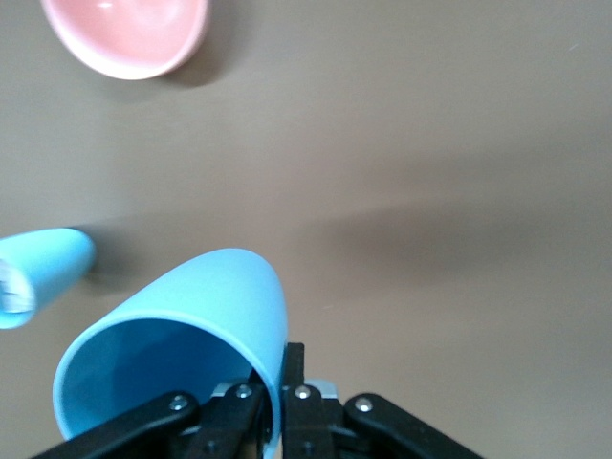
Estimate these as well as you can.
lens-to-spot at pixel <388, 119> distance	35.1 centimeters
pixel of the cup	<187, 320>
real distance the spot at pixel <514, 274> to the spot at pixel <502, 120>	15.9 centimeters
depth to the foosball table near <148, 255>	not visible
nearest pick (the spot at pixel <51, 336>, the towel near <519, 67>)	not visible
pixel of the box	box not visible
